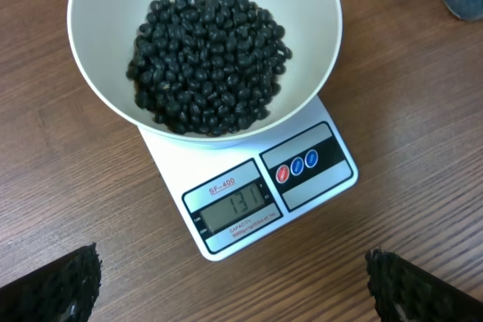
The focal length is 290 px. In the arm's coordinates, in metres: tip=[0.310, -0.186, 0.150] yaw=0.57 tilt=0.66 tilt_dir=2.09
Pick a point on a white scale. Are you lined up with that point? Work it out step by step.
White scale: pixel (247, 186)
Going straight down, the gripper lands at: (233, 239)
Gap right in the image ≈ 0.011 m
Gap up in the image ≈ 0.044 m
Image right, in the arm's axes = (cos(yaw), sin(yaw)) = (cos(0.57), sin(0.57)) = (0.842, 0.540)
Image up, in the arm's axes = (-sin(yaw), cos(yaw)) = (-0.540, 0.842)
Move = gap right * image right + gap up * image up = 0.011 * (0.842, 0.540) + 0.044 * (-0.540, 0.842) = (-0.014, 0.043) m
New position = tip + move = (0.310, -0.186) + (-0.014, 0.043) = (0.296, -0.143) m
Distance to move = sqrt((-0.014)^2 + 0.043^2) = 0.045 m
Lined up (within 0.02 m)? 0.045 >= 0.02, so no
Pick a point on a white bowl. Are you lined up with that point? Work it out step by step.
White bowl: pixel (104, 21)
Going straight down, the gripper lands at: (233, 239)
Gap right in the image ≈ -0.093 m
Gap up in the image ≈ 0.151 m
Image right, in the arm's axes = (cos(yaw), sin(yaw)) = (cos(0.57), sin(0.57)) = (0.842, 0.540)
Image up, in the arm's axes = (-sin(yaw), cos(yaw)) = (-0.540, 0.842)
Move = gap right * image right + gap up * image up = -0.093 * (0.842, 0.540) + 0.151 * (-0.540, 0.842) = (-0.160, 0.077) m
New position = tip + move = (0.310, -0.186) + (-0.160, 0.077) = (0.150, -0.109) m
Distance to move = sqrt((-0.160)^2 + 0.077^2) = 0.178 m
Lined up (within 0.02 m)? 0.178 >= 0.02, so no
